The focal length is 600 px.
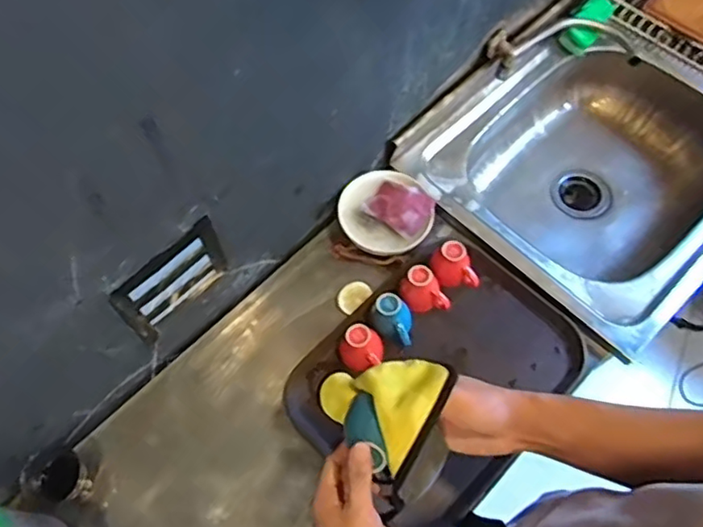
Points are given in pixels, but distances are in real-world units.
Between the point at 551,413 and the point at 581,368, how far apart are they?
1.258 feet

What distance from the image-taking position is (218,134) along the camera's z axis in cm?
64.9

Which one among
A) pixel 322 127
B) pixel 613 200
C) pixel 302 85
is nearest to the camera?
pixel 302 85

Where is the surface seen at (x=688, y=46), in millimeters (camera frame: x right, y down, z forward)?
(608, -392, 1115)

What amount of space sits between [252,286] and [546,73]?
2.222 ft

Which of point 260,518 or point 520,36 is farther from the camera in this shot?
point 520,36

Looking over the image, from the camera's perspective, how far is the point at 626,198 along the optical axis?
3.763 ft

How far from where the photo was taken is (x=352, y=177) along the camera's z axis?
37.13 inches

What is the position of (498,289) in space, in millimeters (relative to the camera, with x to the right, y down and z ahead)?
(228, 41, 943)

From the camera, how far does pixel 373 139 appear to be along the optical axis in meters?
0.91

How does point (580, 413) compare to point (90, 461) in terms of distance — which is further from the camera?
point (90, 461)

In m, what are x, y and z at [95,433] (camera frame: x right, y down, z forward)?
(-0.377, 0.250, 0.862)

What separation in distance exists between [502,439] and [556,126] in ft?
2.61

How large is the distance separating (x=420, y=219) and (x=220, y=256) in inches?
12.34

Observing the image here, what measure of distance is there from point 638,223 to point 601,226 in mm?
64

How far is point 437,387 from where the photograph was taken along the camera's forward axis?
0.55 metres

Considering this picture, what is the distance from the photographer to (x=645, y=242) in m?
1.10

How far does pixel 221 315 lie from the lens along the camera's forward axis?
0.92m

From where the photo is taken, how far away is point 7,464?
0.72 m

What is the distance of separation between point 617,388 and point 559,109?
858 millimetres

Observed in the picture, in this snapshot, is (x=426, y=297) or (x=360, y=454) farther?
(x=426, y=297)

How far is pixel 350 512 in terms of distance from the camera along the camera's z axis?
53.0 centimetres

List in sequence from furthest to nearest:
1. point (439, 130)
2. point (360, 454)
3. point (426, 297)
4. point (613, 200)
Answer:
point (613, 200) > point (439, 130) > point (426, 297) > point (360, 454)
